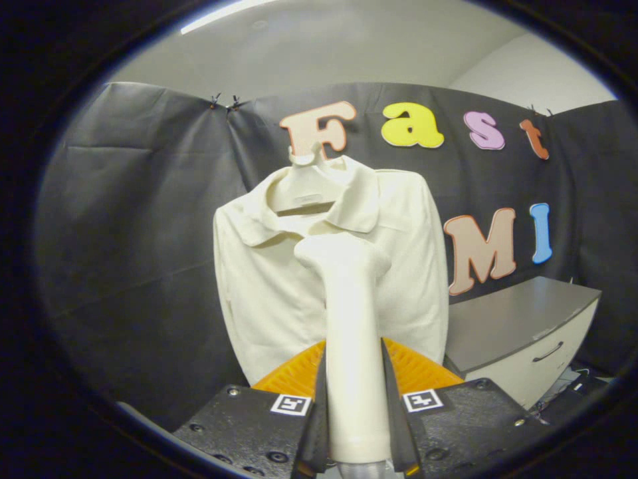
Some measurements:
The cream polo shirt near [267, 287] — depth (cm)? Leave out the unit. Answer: 34.8
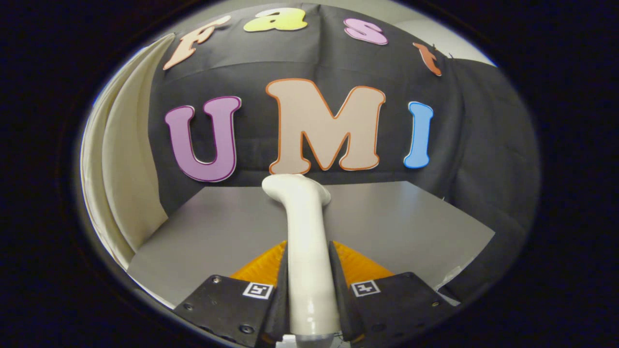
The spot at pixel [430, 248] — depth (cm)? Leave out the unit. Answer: 14.3
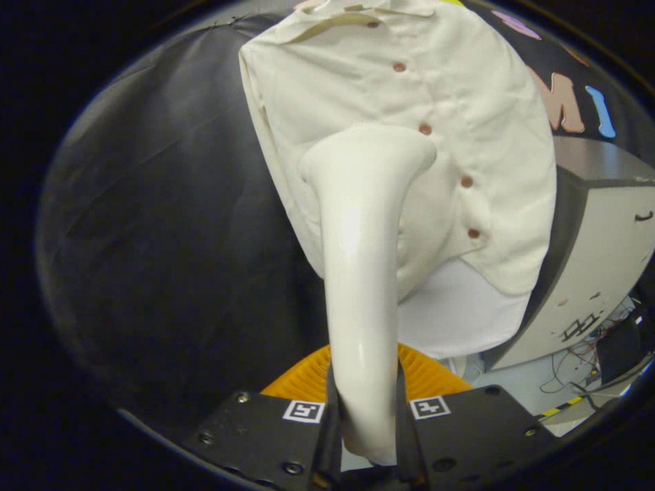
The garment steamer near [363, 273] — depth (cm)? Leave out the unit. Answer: 9.0
